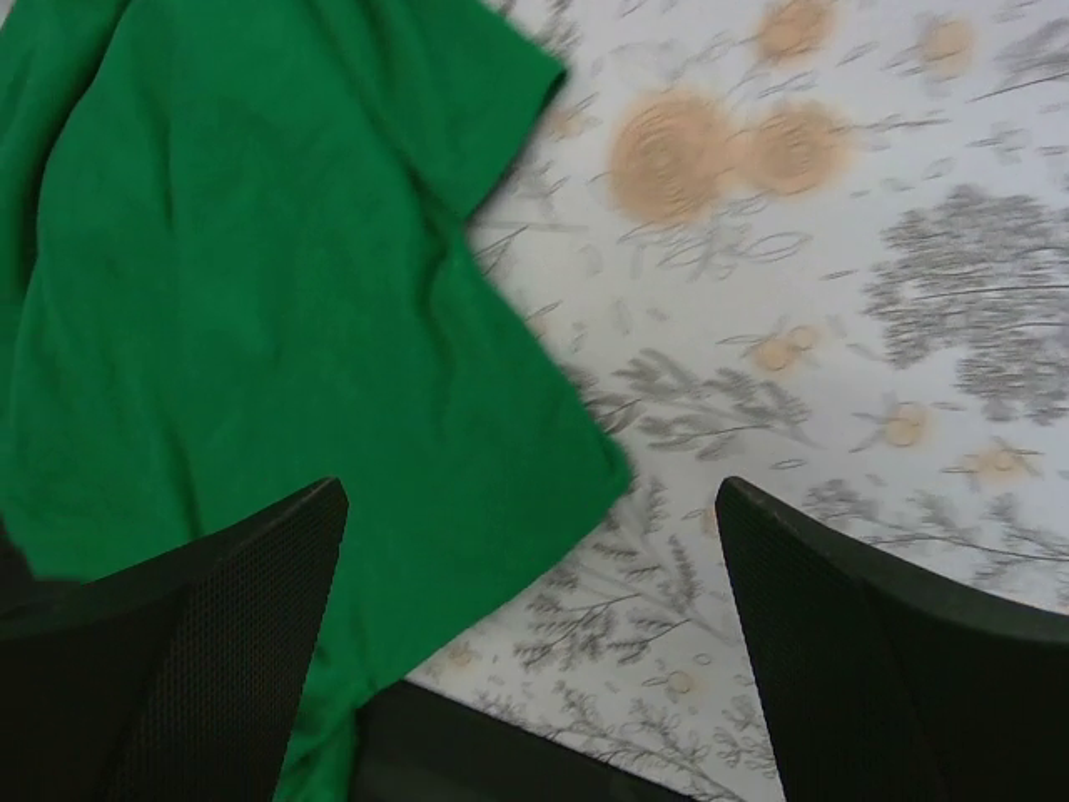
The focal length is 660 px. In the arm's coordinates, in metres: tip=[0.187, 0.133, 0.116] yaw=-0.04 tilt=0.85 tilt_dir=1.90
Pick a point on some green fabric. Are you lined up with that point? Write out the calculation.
Green fabric: pixel (251, 309)
Spot straight below the gripper: (638, 434)
Error right in the image: about -0.169 m
Error up in the image: about 0.048 m
Image right, in the arm's axes = (cos(yaw), sin(yaw)) = (cos(-0.04), sin(-0.04)) = (0.999, -0.040)
Image up, in the arm's axes = (-sin(yaw), cos(yaw)) = (0.040, 0.999)
Move = error right * image right + error up * image up = -0.169 * (0.999, -0.040) + 0.048 * (0.040, 0.999) = (-0.167, 0.055) m
New position = tip + move = (0.187, 0.133) + (-0.167, 0.055) = (0.020, 0.188) m
Length of the move = sqrt((-0.167)^2 + 0.055^2) = 0.176 m
Lined up (within 0.02 m)? 0.176 >= 0.02, so no
